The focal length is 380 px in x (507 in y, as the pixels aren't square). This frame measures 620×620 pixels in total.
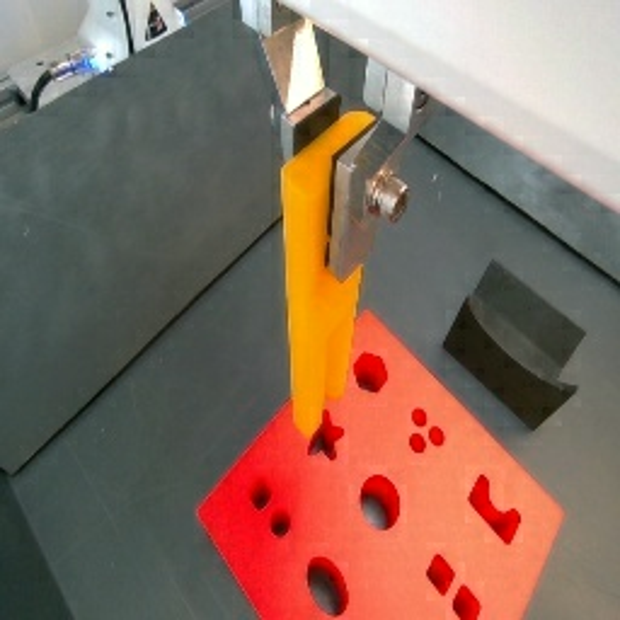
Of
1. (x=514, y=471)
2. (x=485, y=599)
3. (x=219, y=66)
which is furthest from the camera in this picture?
(x=219, y=66)

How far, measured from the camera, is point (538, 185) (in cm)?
54.0

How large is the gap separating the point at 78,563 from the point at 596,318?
623 mm

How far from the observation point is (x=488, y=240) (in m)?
0.534

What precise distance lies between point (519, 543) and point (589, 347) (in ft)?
0.824

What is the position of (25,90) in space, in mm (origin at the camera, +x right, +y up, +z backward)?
(-479, 288, -649)

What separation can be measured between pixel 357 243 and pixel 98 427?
36.7 centimetres

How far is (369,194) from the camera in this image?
0.118 meters

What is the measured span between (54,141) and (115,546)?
0.293m

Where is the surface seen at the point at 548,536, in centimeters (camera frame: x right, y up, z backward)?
(21.0, -14.4, -32.1)

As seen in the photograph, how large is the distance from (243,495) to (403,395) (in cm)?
16.7

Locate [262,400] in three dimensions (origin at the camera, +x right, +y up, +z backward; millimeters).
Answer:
(-44, -73, -420)

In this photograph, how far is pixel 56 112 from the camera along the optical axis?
35.6 cm

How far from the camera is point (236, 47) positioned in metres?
0.466

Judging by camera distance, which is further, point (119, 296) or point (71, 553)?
point (119, 296)

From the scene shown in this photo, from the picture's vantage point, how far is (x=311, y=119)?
0.432 ft

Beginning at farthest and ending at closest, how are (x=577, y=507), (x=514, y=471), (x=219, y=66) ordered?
(x=219, y=66)
(x=577, y=507)
(x=514, y=471)

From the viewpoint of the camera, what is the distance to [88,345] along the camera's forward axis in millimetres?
399

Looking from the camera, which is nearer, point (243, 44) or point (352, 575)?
point (352, 575)

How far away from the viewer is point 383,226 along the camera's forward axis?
0.539m

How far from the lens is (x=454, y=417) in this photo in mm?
364

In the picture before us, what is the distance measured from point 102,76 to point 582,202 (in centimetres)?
60.2
